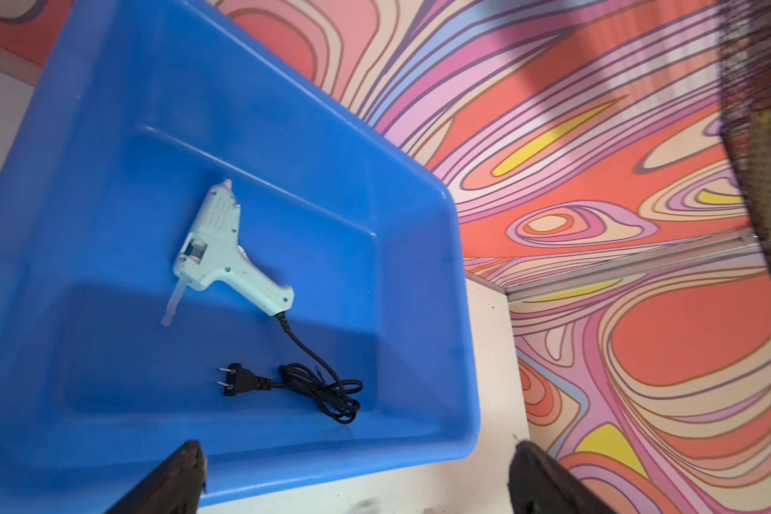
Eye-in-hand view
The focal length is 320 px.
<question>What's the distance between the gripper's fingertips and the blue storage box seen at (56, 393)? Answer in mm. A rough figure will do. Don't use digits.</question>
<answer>Two hundred forty-two millimetres</answer>
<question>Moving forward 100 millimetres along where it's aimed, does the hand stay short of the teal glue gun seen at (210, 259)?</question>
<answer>Yes</answer>
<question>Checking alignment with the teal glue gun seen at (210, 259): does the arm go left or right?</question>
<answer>Left</answer>
